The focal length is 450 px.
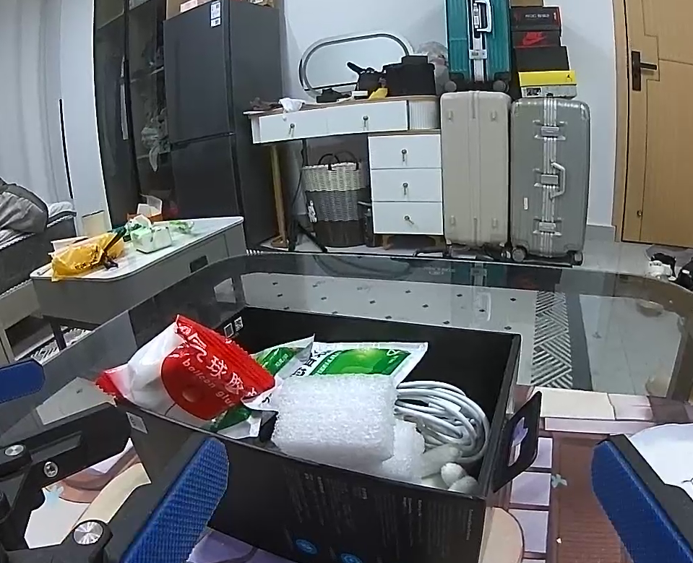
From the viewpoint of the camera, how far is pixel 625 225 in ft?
6.682

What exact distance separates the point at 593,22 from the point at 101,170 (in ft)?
10.533

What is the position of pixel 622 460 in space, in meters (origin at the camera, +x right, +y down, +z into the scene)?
(0.061, 0.040, 0.079)

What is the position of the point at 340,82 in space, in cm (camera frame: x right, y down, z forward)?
(-6.1, -111.9, 232.1)

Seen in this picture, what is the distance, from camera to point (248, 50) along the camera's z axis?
7.238ft

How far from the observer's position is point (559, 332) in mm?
406

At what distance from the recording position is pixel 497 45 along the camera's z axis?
1656 millimetres

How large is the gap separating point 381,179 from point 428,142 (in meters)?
0.286

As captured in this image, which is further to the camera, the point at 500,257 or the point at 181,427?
the point at 500,257

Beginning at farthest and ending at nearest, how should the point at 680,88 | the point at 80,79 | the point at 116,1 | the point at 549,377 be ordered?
1. the point at 80,79
2. the point at 116,1
3. the point at 680,88
4. the point at 549,377

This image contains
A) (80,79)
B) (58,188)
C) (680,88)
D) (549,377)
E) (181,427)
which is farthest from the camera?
(58,188)

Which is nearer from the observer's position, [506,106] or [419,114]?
[506,106]

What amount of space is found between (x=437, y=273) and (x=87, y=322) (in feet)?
3.421

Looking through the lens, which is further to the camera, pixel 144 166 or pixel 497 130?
pixel 144 166

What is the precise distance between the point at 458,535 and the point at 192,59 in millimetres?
2609

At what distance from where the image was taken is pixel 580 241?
174.2 centimetres

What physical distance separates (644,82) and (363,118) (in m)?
1.463

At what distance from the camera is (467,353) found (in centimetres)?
23.0

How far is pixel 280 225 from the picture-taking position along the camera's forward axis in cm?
252.1

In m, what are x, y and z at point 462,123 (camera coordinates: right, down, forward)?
(0.480, -0.692, 1.790)

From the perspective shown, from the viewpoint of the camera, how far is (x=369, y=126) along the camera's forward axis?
1.973m

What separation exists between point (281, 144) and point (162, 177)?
33.67 inches

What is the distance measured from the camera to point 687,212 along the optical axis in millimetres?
1846
